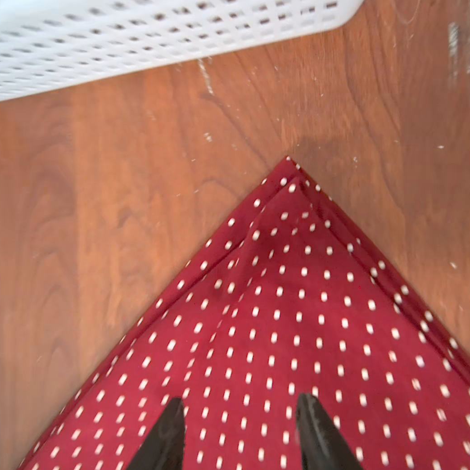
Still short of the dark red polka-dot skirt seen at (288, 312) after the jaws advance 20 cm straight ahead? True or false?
false

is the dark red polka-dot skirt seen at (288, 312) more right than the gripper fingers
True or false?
true

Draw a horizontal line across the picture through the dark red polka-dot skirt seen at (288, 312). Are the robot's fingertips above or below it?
below

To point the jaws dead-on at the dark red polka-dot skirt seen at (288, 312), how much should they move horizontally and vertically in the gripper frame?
right by 2.1 cm, down by 2.3 cm

